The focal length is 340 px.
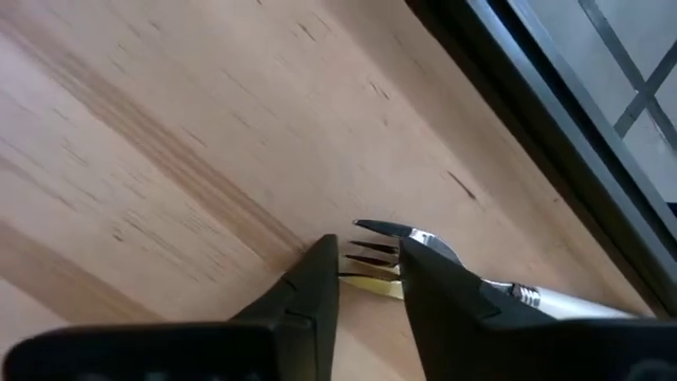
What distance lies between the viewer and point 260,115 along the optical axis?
0.10 m

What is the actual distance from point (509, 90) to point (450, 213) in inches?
1.80

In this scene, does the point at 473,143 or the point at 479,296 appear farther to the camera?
the point at 473,143

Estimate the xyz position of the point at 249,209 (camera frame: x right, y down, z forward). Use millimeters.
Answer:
(-26, 5, 95)

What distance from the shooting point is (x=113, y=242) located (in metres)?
0.08

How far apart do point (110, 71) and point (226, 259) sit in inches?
2.17

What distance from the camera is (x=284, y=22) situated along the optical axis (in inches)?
3.78

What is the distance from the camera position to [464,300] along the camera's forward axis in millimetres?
66

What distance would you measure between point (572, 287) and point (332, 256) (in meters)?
0.11

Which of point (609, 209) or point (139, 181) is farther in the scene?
point (609, 209)

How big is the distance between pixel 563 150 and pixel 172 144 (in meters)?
0.13

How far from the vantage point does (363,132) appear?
105 mm

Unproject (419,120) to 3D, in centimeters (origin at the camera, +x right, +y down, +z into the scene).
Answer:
(2.4, -2.3, 11.1)

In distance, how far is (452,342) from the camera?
0.07m

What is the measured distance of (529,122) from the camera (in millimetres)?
119

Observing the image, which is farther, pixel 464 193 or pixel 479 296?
pixel 464 193

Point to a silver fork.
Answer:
(425, 239)

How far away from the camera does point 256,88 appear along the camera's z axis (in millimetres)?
94
